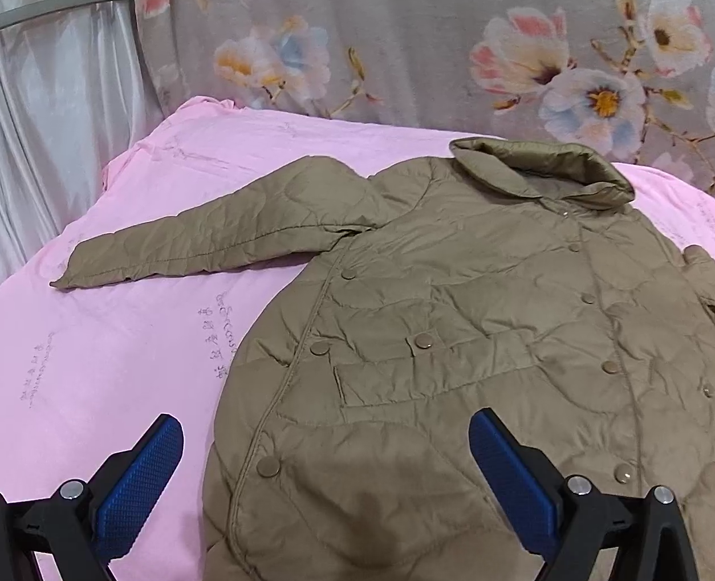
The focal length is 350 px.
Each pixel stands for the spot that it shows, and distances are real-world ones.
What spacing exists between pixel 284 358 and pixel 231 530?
12.4 cm

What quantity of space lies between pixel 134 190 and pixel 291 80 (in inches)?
15.29

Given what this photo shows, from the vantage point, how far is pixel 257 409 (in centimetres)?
20.1

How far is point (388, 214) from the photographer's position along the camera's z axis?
380 mm

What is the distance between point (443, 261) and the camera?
320 millimetres

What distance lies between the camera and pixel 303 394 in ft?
0.696

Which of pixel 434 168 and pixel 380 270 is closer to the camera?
pixel 380 270

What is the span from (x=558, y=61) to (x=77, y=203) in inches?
35.91

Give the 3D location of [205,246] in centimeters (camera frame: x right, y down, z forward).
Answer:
(-17.1, -5.2, 37.1)

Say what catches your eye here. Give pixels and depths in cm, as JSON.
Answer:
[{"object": "khaki jacket", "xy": [465, 395], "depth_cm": 21.3}, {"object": "pink sheet", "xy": [95, 374], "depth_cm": 24.7}]

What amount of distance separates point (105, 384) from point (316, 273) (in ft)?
0.729

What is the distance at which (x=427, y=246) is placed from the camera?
1.113 ft

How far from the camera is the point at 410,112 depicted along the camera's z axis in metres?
0.621

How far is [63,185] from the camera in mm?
457

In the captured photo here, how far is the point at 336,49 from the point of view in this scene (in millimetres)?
554

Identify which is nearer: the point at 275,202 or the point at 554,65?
the point at 275,202

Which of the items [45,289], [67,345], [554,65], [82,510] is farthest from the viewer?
[554,65]

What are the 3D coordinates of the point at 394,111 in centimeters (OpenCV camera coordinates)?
(8.0, -35.3, 62.8)
